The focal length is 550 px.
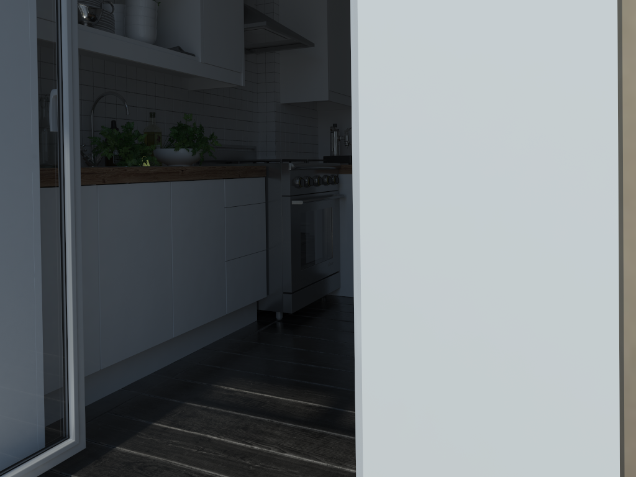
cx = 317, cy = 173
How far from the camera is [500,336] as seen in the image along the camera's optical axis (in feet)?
1.33

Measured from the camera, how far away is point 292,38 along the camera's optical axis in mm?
3366

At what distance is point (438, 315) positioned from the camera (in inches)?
16.7

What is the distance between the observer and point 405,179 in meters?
0.43

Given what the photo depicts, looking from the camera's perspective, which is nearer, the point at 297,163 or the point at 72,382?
the point at 72,382

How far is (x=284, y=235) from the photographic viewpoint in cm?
303

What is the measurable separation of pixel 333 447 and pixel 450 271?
149 centimetres

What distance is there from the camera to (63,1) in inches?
61.1

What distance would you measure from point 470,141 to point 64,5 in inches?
58.4

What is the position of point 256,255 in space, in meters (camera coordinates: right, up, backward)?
(-0.34, -0.45, -2.97)

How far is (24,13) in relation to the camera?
10.9 m

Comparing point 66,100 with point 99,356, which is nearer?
point 66,100

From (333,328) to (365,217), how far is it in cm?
260

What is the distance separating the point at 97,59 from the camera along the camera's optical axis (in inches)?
103

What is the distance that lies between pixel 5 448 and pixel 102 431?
988cm

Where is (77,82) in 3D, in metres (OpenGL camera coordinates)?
(-0.70, 0.26, -1.59)

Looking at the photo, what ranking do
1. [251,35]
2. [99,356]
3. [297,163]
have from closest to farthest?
[99,356]
[297,163]
[251,35]

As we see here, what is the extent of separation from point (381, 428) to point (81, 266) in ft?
4.52

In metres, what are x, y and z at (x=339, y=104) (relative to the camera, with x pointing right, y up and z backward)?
(0.17, 0.56, -4.47)

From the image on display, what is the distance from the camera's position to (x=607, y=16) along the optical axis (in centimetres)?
37

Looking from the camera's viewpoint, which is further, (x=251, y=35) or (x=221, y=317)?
(x=251, y=35)

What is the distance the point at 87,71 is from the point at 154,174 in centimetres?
72

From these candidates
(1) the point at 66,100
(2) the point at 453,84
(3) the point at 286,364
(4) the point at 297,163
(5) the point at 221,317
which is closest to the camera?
(2) the point at 453,84
